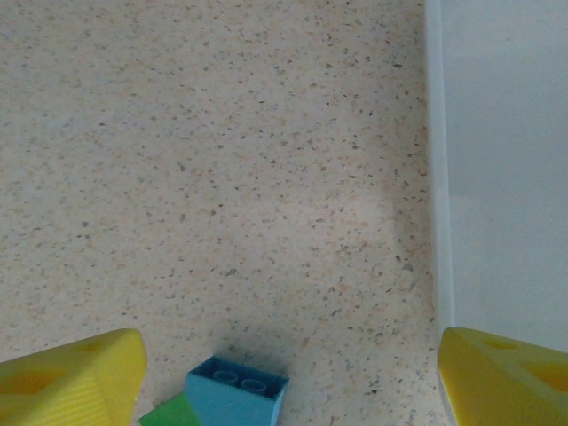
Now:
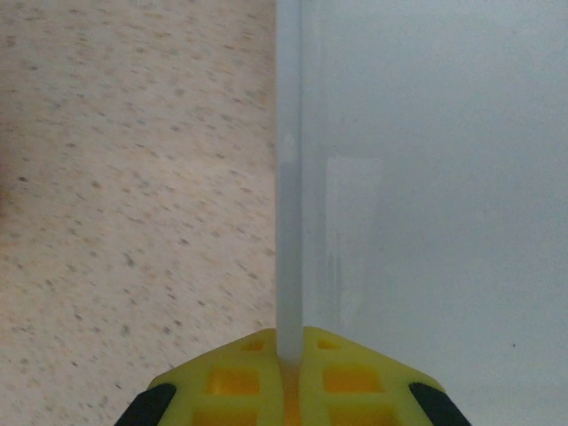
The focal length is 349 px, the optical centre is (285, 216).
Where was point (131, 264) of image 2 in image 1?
[183, 168]
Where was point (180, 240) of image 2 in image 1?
[217, 145]
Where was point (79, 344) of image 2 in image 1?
[151, 232]
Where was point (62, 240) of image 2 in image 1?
[133, 160]
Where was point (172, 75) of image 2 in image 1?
[200, 33]
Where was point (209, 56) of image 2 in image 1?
[224, 14]
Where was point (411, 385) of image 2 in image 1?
on the gripper
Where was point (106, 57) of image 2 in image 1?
[153, 30]
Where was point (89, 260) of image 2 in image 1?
[153, 171]
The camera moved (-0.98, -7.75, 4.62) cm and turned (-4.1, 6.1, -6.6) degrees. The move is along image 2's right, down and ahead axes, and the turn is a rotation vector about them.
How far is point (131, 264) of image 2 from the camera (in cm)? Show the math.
In image 1: (183, 168)
Lens distortion: small
Without the rotation = (183, 168) rotated by (4.1, -6.1, 6.6) degrees = (148, 126)
Disparity in y = 126 - 264 = -138 px
Pixels from centre = 126 - 216 = -90 px
Depth = (focal length × move down - pixels from centre × move ahead) / disparity = (349 × (-7.75) - (-90) × 4.62) / (-138) = (-2704.75 - (-415.8)) / (-138) = -2288.95 / (-138) = 16.6 cm
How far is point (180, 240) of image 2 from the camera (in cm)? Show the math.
In image 1: (217, 145)
Lens distortion: small
Without the rotation = (217, 145) rotated by (4.1, -6.1, 6.6) degrees = (186, 106)
Disparity in y = 106 - 240 = -134 px
Pixels from centre = 106 - 216 = -110 px
Depth = (focal length × move down - pixels from centre × move ahead) / disparity = (349 × (-7.75) - (-110) × 4.62) / (-134) = (-2704.75 - (-508.2)) / (-134) = -2196.55 / (-134) = 16.4 cm
